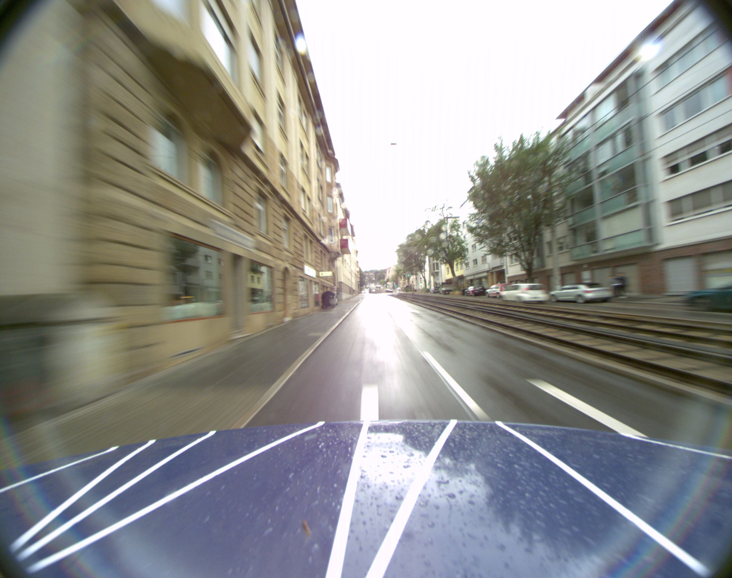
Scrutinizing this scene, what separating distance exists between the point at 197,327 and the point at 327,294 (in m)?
15.1

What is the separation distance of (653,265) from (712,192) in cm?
470

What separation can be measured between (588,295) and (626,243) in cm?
534

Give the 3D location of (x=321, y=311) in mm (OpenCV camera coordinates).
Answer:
(-3597, 1487, 19972)

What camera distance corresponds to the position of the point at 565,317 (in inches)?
487

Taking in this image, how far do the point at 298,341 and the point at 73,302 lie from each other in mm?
5042

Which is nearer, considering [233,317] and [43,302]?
[43,302]

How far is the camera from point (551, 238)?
26.5 m

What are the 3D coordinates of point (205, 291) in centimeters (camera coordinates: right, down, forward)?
(-464, -2, 738)

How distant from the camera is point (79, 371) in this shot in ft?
11.8

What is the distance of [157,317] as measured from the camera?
513cm

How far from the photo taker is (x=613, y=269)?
1988cm

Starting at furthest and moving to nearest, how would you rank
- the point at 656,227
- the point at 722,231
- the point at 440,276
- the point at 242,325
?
the point at 440,276, the point at 656,227, the point at 722,231, the point at 242,325

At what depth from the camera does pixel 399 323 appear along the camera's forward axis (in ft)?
42.2

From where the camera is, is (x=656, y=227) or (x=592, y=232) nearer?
(x=656, y=227)

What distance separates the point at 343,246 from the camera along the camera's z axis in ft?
118

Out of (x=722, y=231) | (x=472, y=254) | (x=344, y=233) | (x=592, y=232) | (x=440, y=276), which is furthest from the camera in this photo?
(x=440, y=276)

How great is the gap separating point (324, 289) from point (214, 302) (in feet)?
53.2

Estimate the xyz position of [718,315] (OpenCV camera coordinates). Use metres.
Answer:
(14.37, 0.96, 10.51)

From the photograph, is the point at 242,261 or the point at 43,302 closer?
the point at 43,302

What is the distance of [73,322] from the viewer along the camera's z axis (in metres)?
3.68

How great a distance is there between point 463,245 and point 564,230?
1690 cm

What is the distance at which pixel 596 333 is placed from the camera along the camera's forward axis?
27.0ft
